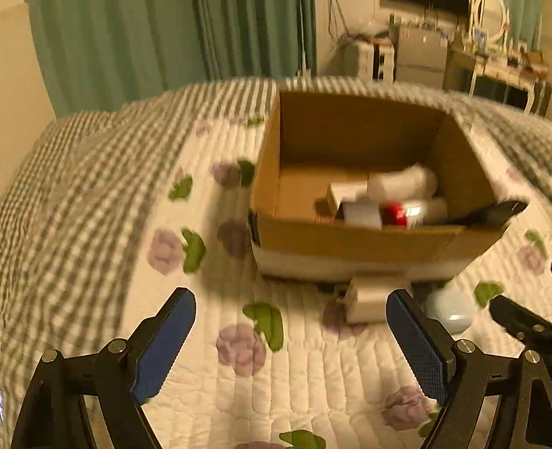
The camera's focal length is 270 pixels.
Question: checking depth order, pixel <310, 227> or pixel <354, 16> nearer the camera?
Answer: pixel <310, 227>

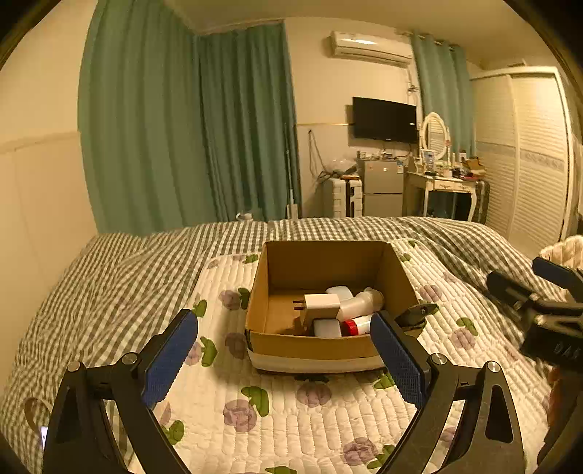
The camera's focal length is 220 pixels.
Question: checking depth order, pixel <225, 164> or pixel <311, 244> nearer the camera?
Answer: pixel <311, 244>

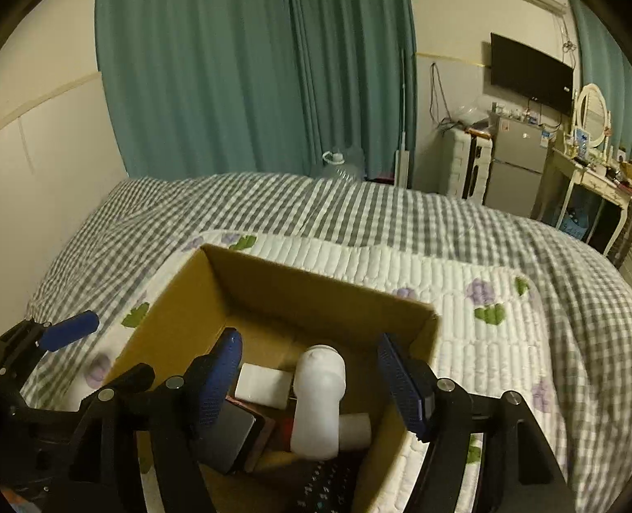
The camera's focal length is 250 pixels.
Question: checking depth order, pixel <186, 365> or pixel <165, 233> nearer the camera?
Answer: pixel <186, 365>

